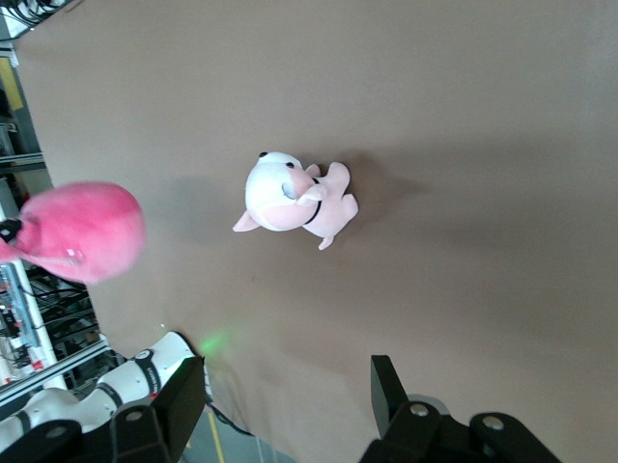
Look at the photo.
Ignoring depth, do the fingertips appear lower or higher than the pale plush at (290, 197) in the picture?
lower

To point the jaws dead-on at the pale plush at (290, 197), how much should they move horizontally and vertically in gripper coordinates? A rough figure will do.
left 1 centimetre, up 7 centimetres

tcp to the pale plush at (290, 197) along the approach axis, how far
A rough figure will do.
35 centimetres

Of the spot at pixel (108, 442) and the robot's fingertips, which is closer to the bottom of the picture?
the spot at pixel (108, 442)

